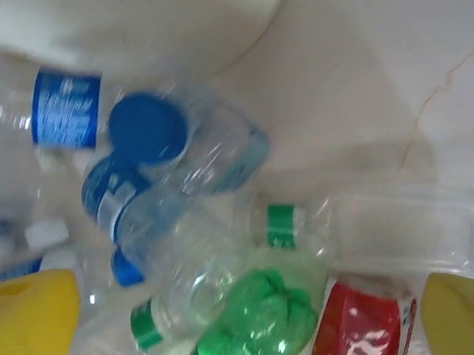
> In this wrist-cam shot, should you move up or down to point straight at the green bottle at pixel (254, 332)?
down
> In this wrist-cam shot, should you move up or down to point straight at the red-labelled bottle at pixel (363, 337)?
down
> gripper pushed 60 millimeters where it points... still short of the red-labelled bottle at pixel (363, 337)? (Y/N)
Y.
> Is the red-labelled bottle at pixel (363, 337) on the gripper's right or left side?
right
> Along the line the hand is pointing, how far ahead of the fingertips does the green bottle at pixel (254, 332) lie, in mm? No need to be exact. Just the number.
110
